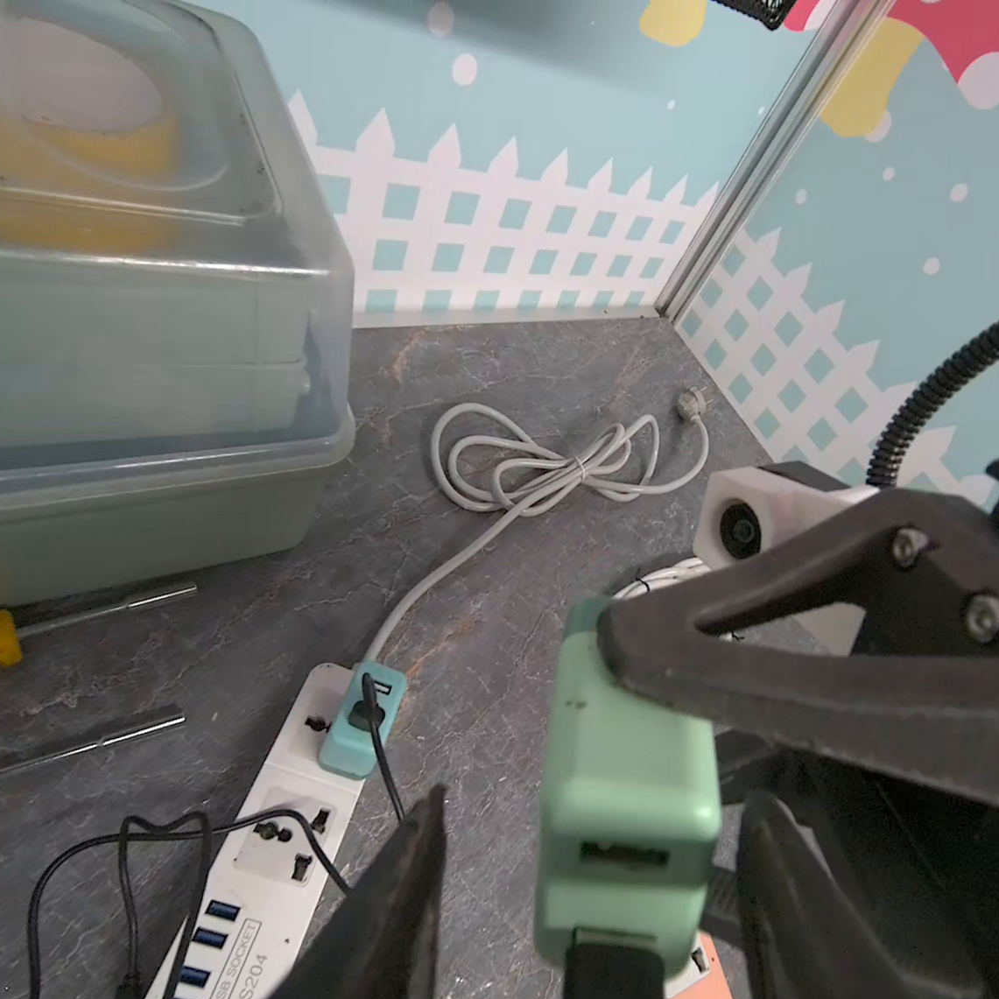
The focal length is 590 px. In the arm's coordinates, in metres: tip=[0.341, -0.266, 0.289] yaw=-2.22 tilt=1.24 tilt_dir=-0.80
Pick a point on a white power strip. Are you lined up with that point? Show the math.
White power strip: at (269, 881)
Going straight down, the gripper lands at: (589, 842)
Offset right in the image ≈ -0.051 m
Offset up in the image ≈ 0.036 m (measured in the arm's xy plane; from this camera angle, the point appears below the landing spot)
Image right, in the arm's axes = (cos(yaw), sin(yaw)) = (cos(-2.22), sin(-2.22)) = (-0.605, -0.797)
Image up, in the arm's axes = (-sin(yaw), cos(yaw)) = (0.797, -0.605)
Move = offset right * image right + offset up * image up = -0.051 * (-0.605, -0.797) + 0.036 * (0.797, -0.605) = (0.060, 0.019) m
New position = tip + move = (0.341, -0.266) + (0.060, 0.019) = (0.401, -0.247) m
Distance to move = sqrt(0.060^2 + 0.019^2) = 0.063 m
Lined up (within 0.02 m)? 0.063 >= 0.02, so no
